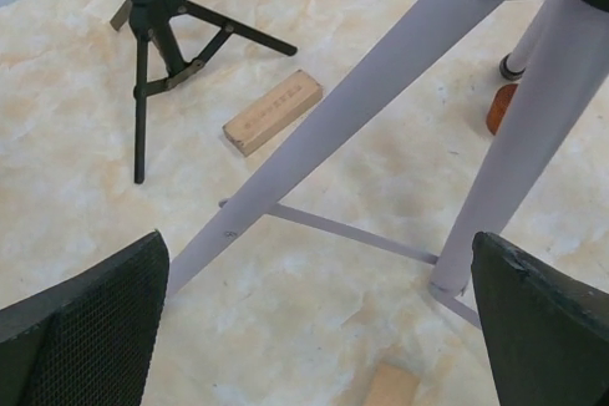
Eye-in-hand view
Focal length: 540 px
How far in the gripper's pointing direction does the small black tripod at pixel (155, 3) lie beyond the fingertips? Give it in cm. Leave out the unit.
21.9
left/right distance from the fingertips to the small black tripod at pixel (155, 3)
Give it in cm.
left: 10.4
